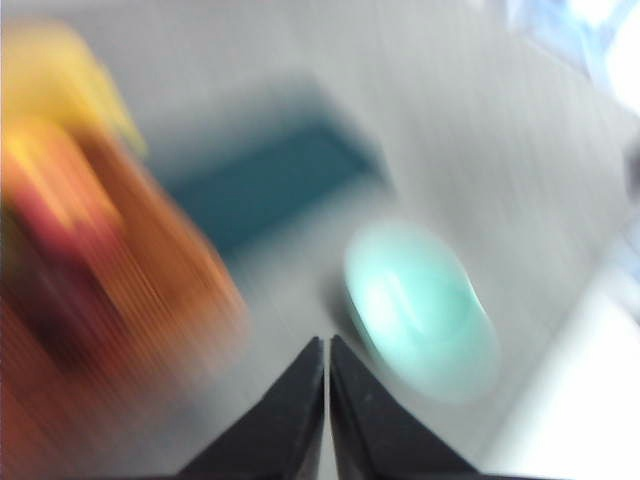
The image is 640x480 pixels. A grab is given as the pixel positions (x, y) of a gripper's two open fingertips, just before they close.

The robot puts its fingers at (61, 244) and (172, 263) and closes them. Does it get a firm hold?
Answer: No

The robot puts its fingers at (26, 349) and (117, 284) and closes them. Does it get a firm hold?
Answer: Yes

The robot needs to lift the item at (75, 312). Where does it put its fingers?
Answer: [[4, 313], [129, 314]]

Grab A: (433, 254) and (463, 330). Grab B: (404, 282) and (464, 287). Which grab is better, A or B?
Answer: A

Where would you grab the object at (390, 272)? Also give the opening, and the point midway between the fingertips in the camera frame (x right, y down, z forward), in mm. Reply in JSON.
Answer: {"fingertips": [[417, 308], [455, 267]], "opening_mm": 76, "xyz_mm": [114, 48, 470]}

